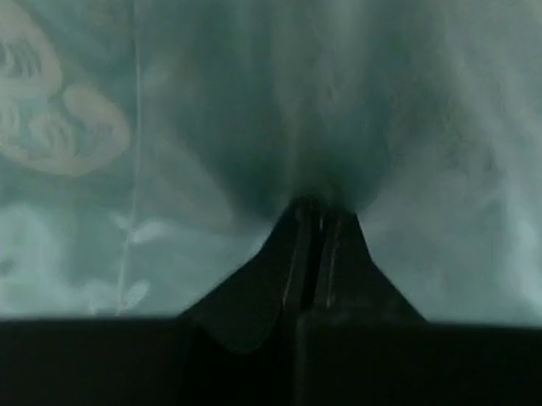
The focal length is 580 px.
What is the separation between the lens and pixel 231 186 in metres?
0.139

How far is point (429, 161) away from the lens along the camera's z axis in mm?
142

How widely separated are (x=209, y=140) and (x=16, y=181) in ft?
0.136

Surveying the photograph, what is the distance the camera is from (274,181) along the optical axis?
0.139 m

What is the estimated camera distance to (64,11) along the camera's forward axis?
0.105 m

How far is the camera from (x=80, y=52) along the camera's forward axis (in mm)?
112

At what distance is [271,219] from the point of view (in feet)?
0.479

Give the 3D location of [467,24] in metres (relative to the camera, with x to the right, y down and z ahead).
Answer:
(0.042, -0.039, 0.119)

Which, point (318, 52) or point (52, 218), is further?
point (52, 218)

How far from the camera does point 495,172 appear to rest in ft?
0.479

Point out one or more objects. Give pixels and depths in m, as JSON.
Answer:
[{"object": "cloth", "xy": [460, 19], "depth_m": 0.118}]

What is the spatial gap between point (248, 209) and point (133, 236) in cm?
2.8

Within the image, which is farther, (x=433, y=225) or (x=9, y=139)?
(x=433, y=225)

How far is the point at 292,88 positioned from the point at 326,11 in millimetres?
19

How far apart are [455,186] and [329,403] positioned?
0.125m

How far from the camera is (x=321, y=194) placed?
0.471ft

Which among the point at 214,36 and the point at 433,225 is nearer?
the point at 214,36

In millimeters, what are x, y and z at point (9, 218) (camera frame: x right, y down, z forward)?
(-58, 3, 137)
